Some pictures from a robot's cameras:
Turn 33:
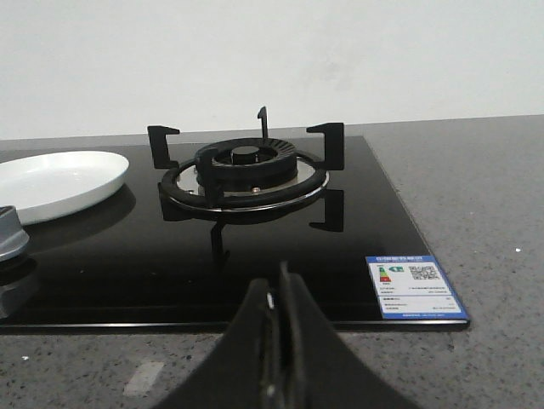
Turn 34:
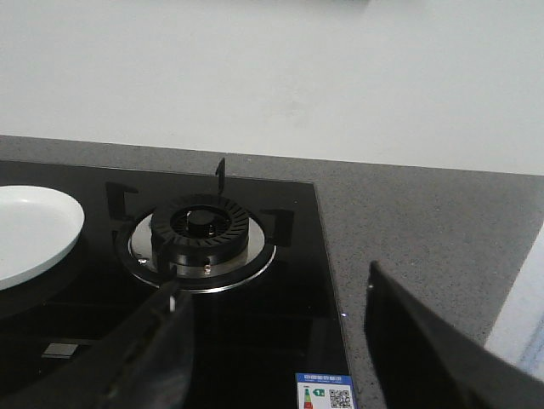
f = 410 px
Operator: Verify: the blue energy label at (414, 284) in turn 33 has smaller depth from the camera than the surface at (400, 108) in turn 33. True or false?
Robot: True.
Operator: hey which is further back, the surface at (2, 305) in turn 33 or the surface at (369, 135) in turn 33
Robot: The surface at (369, 135) in turn 33, by depth.
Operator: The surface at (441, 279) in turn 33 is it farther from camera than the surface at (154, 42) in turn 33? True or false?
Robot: False.
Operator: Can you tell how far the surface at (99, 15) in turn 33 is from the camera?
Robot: I'd say 25.9 inches.
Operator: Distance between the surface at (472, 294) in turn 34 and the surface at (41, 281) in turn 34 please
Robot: Around 17.6 inches, point to point.
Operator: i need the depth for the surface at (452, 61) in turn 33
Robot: It's 25.5 inches away.
